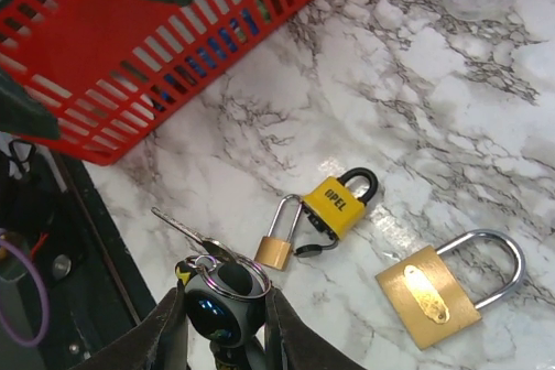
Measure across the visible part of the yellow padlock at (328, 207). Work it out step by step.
True size: about 4.5 cm
Edges: (312, 193), (350, 228)
Size in the image = sqrt((350 - 312)^2 + (228 - 193)^2) = 52 px
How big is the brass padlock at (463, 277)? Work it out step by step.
True size: about 9.9 cm
Edges: (399, 314), (518, 246)
Size in the image = sqrt((518 - 399)^2 + (314 - 246)^2) = 137 px
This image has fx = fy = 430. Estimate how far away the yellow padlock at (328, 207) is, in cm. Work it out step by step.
Depth = focal length * true size / size in the image = 430 * 4.5 / 52 = 37.2 cm
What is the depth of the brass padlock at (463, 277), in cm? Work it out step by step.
Depth = focal length * true size / size in the image = 430 * 9.9 / 137 = 31.1 cm
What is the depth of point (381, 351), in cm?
34.5
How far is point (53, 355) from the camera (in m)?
0.493
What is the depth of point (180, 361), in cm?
10.4
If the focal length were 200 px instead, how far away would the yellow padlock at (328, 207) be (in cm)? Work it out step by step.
Depth = focal length * true size / size in the image = 200 * 4.5 / 52 = 17.3 cm
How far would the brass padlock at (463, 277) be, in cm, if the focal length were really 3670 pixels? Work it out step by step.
Depth = focal length * true size / size in the image = 3670 * 9.9 / 137 = 265.2 cm
